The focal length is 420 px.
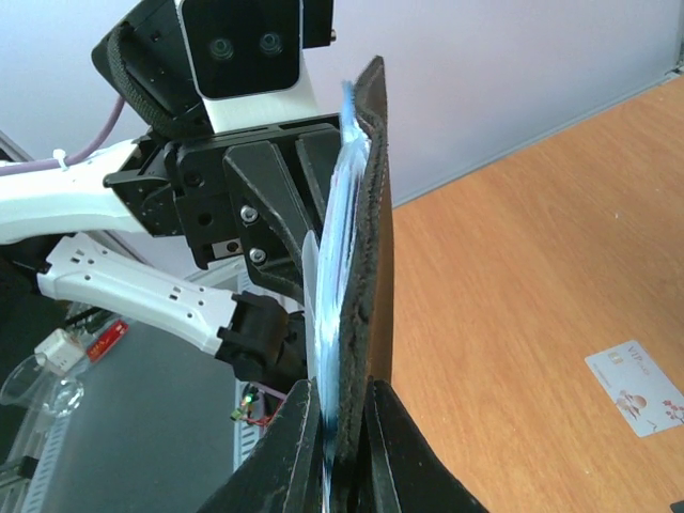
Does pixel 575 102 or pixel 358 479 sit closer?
pixel 358 479

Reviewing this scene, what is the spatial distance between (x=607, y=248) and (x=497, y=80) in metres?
0.328

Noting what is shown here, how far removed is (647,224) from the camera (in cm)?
50.5

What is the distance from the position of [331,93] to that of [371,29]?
10.5 centimetres

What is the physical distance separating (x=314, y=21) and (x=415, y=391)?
0.428 meters

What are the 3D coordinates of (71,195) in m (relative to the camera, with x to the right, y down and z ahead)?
(-0.203, -0.044, 0.316)

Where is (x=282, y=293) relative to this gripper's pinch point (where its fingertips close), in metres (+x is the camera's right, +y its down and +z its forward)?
(-0.024, -0.017, 0.083)

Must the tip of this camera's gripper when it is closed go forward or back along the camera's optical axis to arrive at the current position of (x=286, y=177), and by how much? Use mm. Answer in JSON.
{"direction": "forward", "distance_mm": 68}

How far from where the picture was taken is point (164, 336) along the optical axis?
756 millimetres

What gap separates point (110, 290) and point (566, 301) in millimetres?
502

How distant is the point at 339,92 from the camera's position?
645 mm

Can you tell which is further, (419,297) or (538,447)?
(419,297)

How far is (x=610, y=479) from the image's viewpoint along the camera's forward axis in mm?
365

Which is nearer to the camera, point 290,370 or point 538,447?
point 538,447

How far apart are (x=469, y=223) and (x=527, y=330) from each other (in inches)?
7.75

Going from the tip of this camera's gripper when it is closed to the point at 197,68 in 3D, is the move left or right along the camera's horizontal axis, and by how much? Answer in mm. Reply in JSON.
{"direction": "left", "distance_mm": 56}

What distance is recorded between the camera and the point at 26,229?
0.351m

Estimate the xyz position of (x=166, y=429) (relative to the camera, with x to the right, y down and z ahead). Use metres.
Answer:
(-0.253, 0.257, 0.610)

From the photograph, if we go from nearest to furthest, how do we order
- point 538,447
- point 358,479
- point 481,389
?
point 358,479 → point 538,447 → point 481,389

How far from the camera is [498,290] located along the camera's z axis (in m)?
0.534

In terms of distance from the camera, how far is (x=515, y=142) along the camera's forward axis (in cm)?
75.4

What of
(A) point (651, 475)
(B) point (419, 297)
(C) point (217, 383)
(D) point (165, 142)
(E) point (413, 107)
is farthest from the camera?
(E) point (413, 107)

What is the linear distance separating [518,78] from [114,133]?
0.626 metres

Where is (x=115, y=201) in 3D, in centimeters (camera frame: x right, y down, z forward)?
(-16.2, -3.8, 30.3)

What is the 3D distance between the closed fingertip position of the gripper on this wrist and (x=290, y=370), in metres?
0.443

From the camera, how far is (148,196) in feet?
0.933

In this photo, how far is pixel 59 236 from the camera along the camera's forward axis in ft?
1.389
